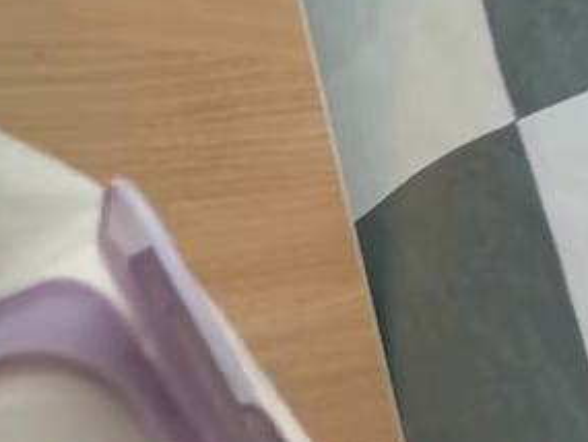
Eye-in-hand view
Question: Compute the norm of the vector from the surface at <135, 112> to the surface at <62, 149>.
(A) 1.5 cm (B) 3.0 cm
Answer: B

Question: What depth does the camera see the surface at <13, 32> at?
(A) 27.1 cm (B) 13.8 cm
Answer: A

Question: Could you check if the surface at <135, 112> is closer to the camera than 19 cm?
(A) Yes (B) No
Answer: B

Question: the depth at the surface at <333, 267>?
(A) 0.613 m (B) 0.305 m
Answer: B

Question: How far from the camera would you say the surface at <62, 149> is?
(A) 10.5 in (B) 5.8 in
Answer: A

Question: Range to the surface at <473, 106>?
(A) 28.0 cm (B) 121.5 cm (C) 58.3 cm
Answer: A

